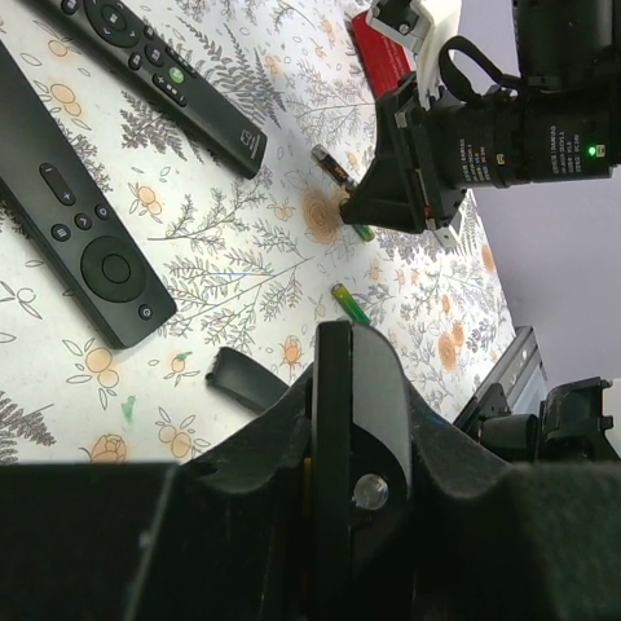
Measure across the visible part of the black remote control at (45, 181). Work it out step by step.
Physical size ≈ 3.8 cm
Edges: (9, 206), (79, 159)
Apparent size = √((79 − 9)² + (206 − 159)²) = 84 px
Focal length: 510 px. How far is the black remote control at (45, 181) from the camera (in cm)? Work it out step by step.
Distance from the camera = focal length × physical size / apparent size = 510 × 3.8 / 84 = 23.1 cm
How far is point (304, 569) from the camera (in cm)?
7.6
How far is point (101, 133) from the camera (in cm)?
26.0
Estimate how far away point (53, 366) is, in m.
0.219
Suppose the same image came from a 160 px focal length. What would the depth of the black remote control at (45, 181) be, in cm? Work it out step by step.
Distance from the camera = focal length × physical size / apparent size = 160 × 3.8 / 84 = 7.2 cm
